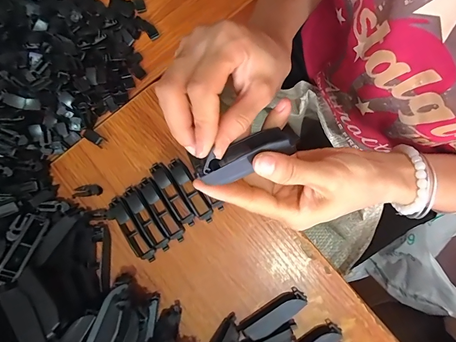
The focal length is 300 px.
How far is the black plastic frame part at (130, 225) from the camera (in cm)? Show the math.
Endpoints: (111, 200), (152, 260)
True size ≈ 7.9 cm
Apparent size = √((152 − 111)² + (260 − 200)²) = 73 px
Depth = focal length × true size / apparent size = 300 × 7.9 / 73 = 32.5 cm
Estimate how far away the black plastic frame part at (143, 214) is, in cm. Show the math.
Endpoints: (126, 190), (165, 249)
True size ≈ 7.7 cm
Apparent size = √((165 − 126)² + (249 − 190)²) = 71 px
Depth = focal length × true size / apparent size = 300 × 7.7 / 71 = 32.5 cm
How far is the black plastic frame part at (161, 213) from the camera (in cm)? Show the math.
Endpoints: (141, 181), (182, 240)
True size ≈ 7.7 cm
Apparent size = √((182 − 141)² + (240 − 181)²) = 72 px
Depth = focal length × true size / apparent size = 300 × 7.7 / 72 = 32.1 cm
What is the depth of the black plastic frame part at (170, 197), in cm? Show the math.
Endpoints: (154, 164), (190, 225)
True size ≈ 7.8 cm
Apparent size = √((190 − 154)² + (225 − 164)²) = 71 px
Depth = focal length × true size / apparent size = 300 × 7.8 / 71 = 33.0 cm
